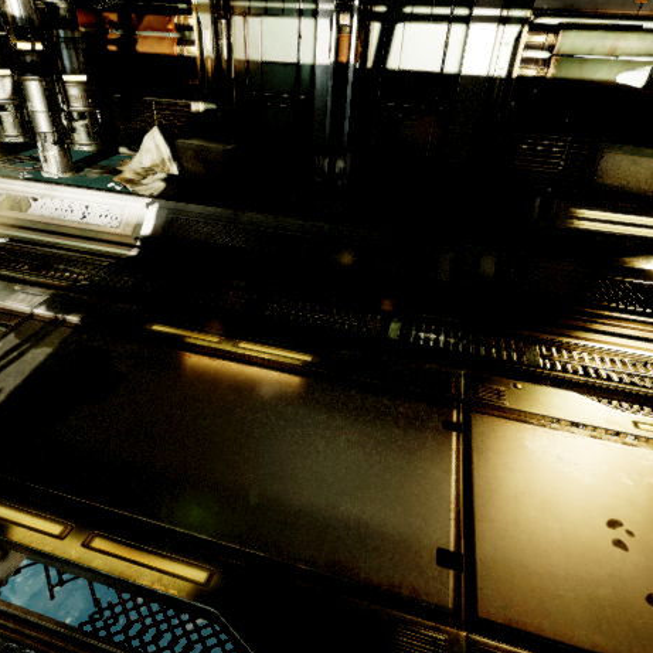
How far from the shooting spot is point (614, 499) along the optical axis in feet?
8.60

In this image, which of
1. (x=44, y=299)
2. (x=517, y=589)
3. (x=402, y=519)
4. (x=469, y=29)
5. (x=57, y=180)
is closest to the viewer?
(x=517, y=589)

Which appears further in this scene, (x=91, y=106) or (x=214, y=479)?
(x=91, y=106)

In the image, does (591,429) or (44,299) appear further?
(44,299)

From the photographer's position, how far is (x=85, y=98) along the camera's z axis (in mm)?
5158

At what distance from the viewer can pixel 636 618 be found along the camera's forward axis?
2090 mm

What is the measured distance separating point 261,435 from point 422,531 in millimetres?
1082

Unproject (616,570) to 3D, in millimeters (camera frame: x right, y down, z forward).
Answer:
(1400, 1178, 2274)

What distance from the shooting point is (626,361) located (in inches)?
147

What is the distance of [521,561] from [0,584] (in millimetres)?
2432

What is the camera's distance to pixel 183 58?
20.2ft

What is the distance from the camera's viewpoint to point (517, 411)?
3.13 meters

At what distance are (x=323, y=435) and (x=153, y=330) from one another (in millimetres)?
1716

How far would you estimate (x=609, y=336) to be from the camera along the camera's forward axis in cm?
409

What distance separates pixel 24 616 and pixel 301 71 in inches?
238

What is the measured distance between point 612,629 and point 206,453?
2.13 metres

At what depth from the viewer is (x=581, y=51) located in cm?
505

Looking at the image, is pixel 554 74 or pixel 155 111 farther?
pixel 155 111

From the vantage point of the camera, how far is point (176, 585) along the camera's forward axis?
79.1 inches

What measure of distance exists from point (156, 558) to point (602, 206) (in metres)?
5.04

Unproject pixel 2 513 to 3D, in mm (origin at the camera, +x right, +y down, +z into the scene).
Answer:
(-1619, 930, 2231)

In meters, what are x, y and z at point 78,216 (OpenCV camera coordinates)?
(-2.98, -1.32, 5.30)

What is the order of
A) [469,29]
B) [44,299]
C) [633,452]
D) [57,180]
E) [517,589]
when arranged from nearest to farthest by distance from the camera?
[517,589]
[633,452]
[44,299]
[469,29]
[57,180]
